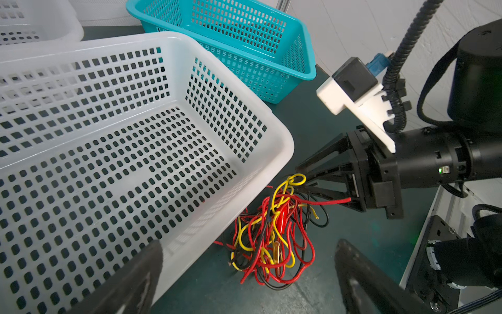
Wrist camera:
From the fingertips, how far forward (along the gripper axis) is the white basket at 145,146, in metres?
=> 0.185 metres
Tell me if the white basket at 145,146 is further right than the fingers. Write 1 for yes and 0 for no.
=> 0
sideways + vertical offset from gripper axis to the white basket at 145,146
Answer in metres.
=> left 0.159 metres and down 0.029 metres
